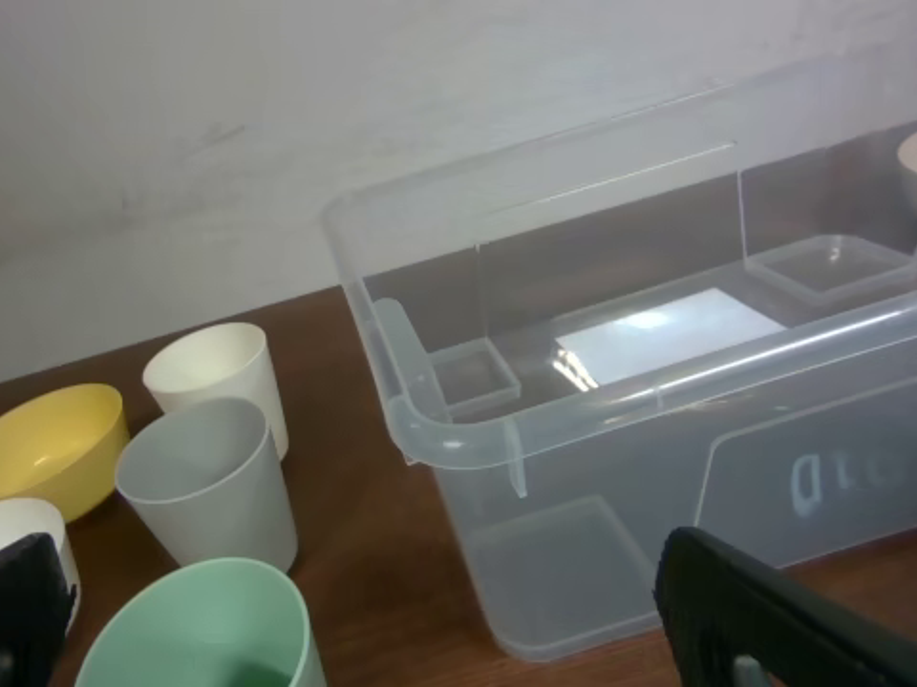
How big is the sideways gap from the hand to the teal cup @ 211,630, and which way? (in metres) Maybe 0.059 metres to the left.
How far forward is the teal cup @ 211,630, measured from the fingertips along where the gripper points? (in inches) 3.6 inches ahead.
